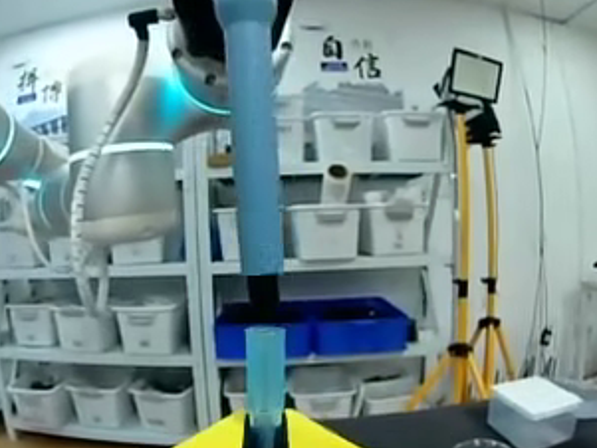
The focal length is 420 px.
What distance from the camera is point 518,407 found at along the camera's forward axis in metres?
0.496

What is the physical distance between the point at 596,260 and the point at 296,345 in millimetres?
2268

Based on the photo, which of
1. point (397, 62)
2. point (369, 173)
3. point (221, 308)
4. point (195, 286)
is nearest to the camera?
point (195, 286)

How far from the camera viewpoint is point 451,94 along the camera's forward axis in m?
1.632

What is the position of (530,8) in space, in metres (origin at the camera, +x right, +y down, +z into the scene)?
(1.691, -1.585, 2.402)

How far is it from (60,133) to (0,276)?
100.0 centimetres

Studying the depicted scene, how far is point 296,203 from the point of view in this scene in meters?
2.246

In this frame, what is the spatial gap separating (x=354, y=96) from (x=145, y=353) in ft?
5.847

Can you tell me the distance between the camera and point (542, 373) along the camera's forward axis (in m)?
2.343

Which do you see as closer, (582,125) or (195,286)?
(195,286)

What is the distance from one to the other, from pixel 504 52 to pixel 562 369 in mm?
2196

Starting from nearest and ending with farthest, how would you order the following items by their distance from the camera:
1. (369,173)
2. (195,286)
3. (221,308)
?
1. (195,286)
2. (369,173)
3. (221,308)

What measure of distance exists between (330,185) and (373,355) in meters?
0.757

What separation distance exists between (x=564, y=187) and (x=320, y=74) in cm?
178.1

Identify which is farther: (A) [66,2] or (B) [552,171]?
(B) [552,171]

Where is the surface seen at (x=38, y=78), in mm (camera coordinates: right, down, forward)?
(-1706, -1025, 2296)

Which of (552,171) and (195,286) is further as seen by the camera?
(552,171)

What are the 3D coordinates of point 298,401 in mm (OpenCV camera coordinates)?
(8, 805, 1788)

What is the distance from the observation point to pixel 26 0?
1963mm

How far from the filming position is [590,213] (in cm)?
244.2

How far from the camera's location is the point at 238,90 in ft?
0.342

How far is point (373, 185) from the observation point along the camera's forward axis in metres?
2.116

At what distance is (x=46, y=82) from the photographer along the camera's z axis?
229.7 centimetres
